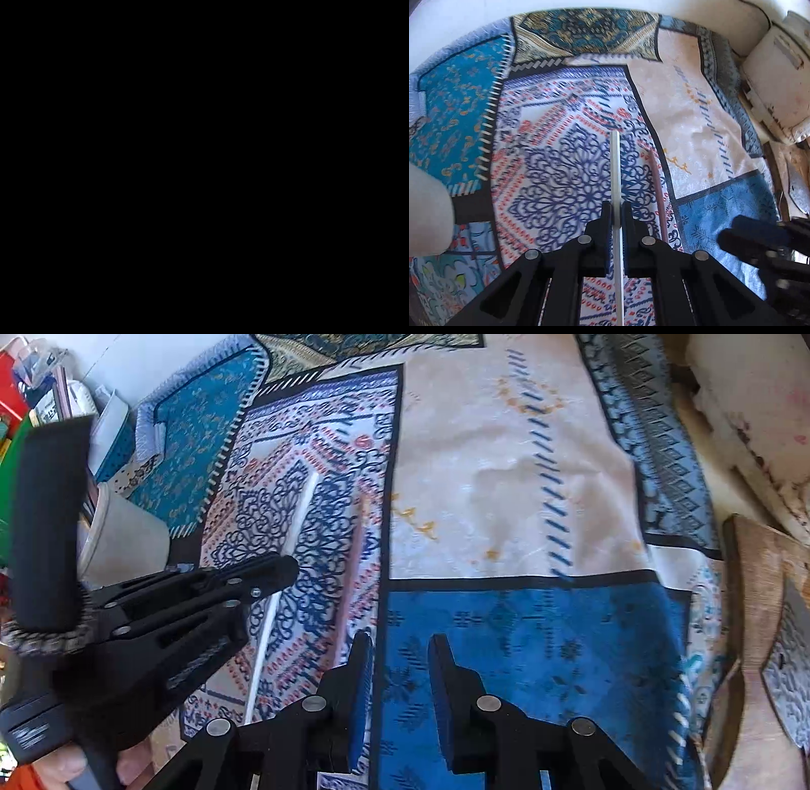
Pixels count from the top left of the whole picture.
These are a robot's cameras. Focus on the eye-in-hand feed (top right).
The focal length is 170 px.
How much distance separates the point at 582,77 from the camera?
199 millimetres

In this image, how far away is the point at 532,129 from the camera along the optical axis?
16.0cm

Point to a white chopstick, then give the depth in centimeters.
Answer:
(616, 173), 13.1 centimeters

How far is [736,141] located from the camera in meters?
0.205

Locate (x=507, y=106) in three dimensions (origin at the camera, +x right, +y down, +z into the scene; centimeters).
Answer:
(-11.9, -6.5, 16.6)

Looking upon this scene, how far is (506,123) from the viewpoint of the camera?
0.159 meters

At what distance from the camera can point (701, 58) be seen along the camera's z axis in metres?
0.254

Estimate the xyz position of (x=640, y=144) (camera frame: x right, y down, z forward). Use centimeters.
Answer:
(3.2, -1.9, 17.3)

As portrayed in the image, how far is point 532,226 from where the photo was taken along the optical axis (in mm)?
129

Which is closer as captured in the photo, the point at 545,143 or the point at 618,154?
the point at 618,154

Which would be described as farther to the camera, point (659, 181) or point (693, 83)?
point (693, 83)

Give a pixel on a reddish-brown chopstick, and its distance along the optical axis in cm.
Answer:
(657, 190), 15.6 cm

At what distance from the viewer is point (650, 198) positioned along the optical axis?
15.5 centimetres

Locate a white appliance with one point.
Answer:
(789,76)

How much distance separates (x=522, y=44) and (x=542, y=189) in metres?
0.239

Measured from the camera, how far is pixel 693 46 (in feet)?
0.814

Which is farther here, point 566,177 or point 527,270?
point 566,177

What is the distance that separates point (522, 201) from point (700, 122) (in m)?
0.230

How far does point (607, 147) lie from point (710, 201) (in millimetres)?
131
